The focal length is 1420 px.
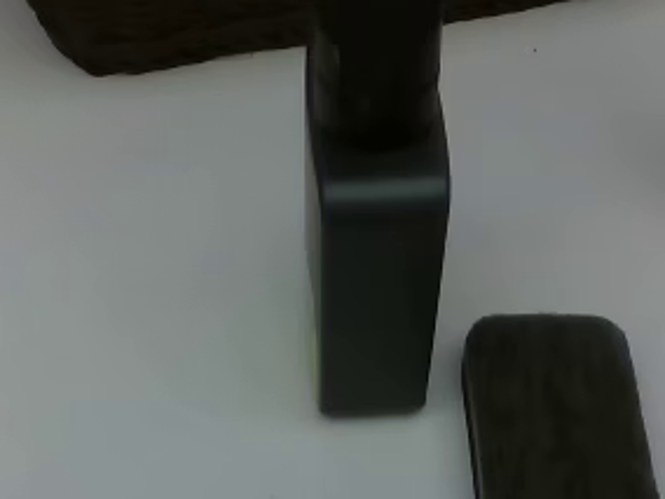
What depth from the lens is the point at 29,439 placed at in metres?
0.428

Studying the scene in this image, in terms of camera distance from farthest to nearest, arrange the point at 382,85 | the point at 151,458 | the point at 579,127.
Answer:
the point at 579,127 → the point at 151,458 → the point at 382,85

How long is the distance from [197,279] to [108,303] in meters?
0.031

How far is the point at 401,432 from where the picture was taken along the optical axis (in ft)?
1.419

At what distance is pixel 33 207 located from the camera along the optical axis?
500mm

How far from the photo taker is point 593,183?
51.2cm

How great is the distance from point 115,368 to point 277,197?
93 mm

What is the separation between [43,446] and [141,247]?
88 millimetres

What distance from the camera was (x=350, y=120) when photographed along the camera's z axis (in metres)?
0.351

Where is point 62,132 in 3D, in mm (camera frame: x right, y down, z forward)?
(-99, -43, 527)

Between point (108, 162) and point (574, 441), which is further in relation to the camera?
point (108, 162)

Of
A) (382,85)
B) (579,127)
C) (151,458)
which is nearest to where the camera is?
(382,85)

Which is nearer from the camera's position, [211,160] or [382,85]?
[382,85]

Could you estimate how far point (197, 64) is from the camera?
55.5 centimetres

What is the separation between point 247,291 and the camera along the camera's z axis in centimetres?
47.3

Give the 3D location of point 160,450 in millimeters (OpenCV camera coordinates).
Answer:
(-52, 61, 426)

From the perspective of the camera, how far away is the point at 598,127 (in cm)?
53.3

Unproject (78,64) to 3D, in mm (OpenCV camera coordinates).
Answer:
(-97, -70, 551)

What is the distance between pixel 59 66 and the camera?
1.813ft

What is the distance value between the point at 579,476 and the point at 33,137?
0.243 metres

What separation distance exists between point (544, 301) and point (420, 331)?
0.297ft

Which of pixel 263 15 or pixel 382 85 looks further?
pixel 263 15
